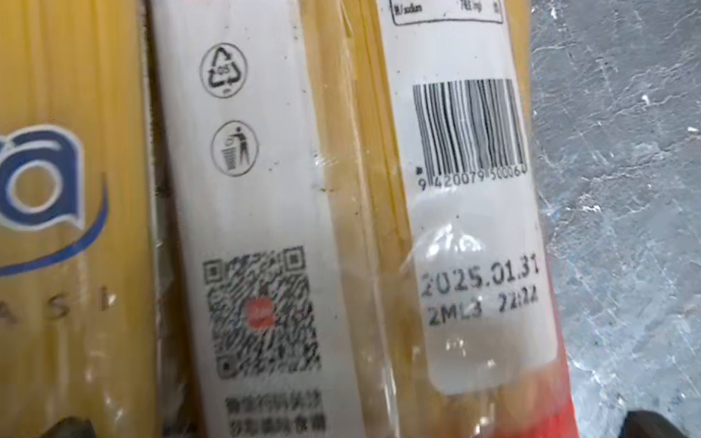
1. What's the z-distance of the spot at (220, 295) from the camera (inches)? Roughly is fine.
5 inches
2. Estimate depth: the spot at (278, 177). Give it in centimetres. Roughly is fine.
11 centimetres
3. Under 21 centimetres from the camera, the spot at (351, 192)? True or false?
true
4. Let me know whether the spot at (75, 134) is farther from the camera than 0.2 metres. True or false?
false
